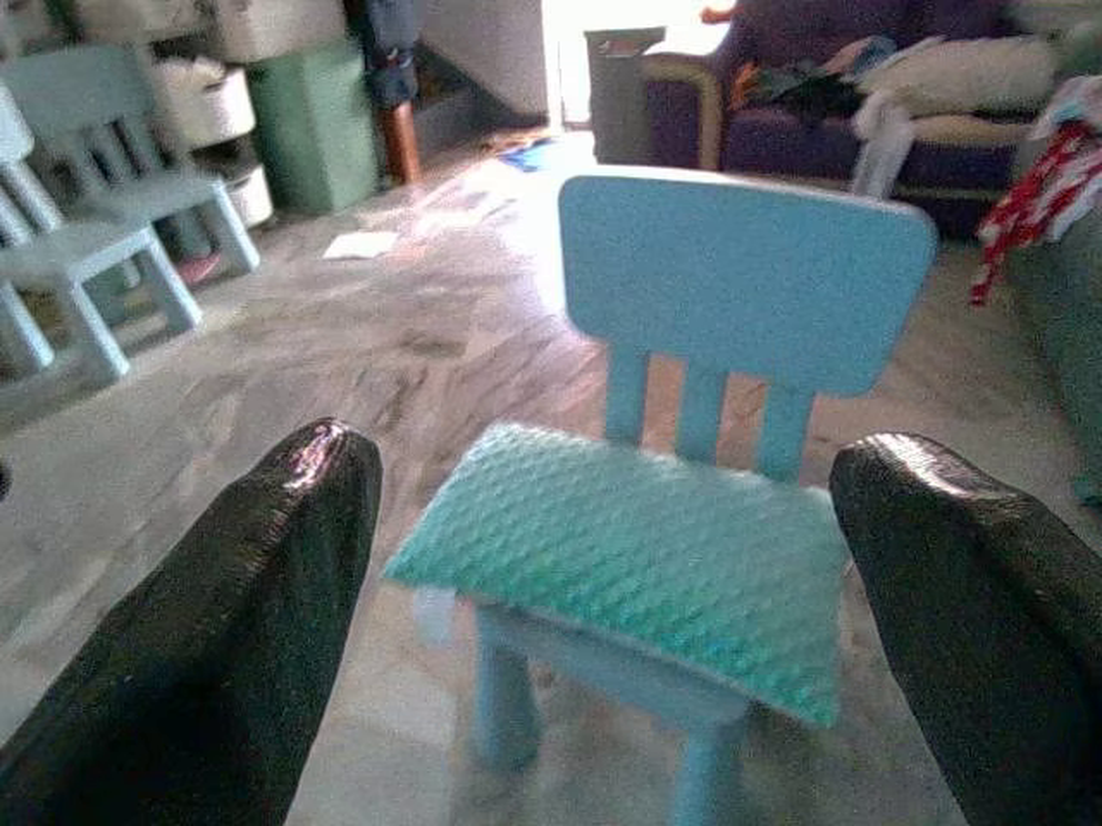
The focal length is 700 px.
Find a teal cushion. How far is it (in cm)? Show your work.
Location: (706, 567)
Edge pixels: (449, 480), (835, 612)
Size in pixels = √((835 − 449)² + (612 − 480)²) = 408 px
Physical size ≈ 39.5 cm
Depth = focal length × physical size / size in pixels = 700 × 39.5 / 408 = 67.8 cm
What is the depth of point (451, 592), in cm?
67.6
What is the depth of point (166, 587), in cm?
6.4
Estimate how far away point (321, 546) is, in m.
0.079
